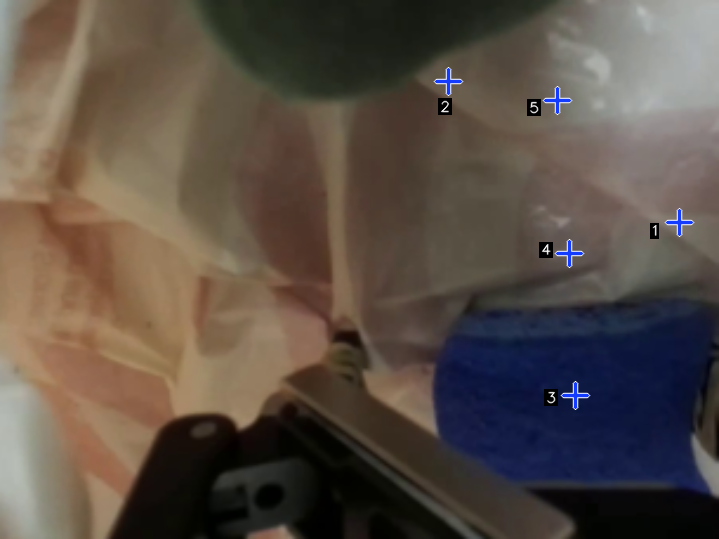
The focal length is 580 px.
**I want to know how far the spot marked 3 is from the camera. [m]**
0.143 metres

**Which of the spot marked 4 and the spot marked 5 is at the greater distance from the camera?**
the spot marked 4

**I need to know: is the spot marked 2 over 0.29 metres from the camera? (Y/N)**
N

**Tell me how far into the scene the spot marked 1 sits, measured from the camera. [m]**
0.126 metres

